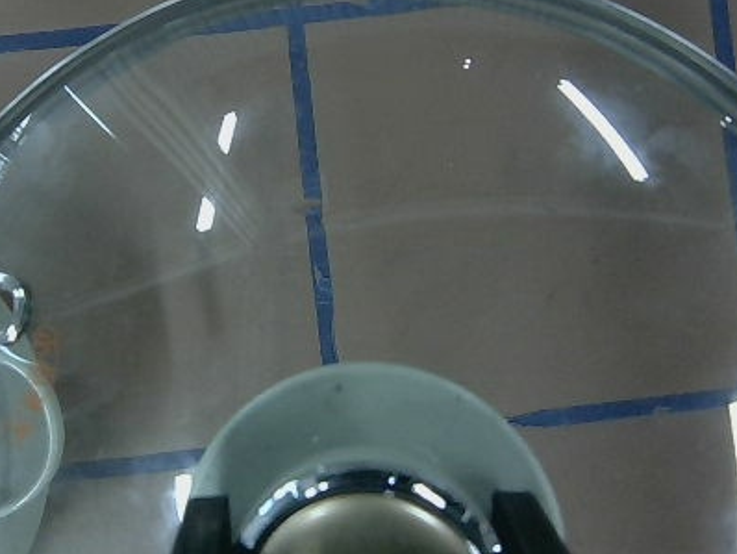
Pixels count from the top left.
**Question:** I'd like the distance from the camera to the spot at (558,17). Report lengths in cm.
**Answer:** 19.9 centimetres or so.

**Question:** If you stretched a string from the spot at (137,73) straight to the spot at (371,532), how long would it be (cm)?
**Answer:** Around 13.3 centimetres, point to point.

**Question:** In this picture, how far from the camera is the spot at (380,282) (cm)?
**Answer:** Roughly 47.2 centimetres.

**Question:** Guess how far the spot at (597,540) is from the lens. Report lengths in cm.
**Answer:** Somewhere near 48.5 centimetres.

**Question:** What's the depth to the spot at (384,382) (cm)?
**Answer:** 16.4 centimetres.

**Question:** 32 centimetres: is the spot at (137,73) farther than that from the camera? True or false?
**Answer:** false

